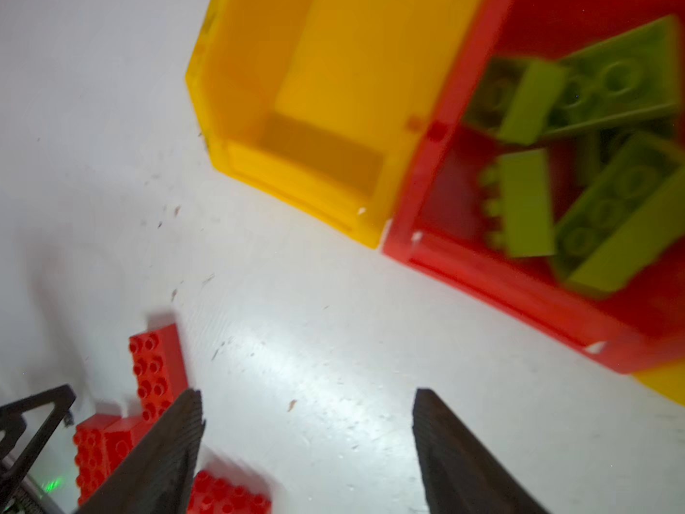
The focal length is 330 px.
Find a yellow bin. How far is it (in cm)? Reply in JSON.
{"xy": [338, 18], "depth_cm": 22.1}
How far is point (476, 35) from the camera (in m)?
0.124
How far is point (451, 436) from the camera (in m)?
0.073
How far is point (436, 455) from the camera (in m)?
0.079
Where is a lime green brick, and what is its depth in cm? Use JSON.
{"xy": [658, 188], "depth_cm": 12.7}
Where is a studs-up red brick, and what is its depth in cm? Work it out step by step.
Location: (158, 363)
Opposite edges: (136, 378), (184, 368)
Apparent span = √((184 - 136)² + (378 - 368)²) = 49 px
Real span ≈ 3.6 cm
Depth = focal length · real span / apparent span = 330 · 3.6 / 49 = 24.2 cm
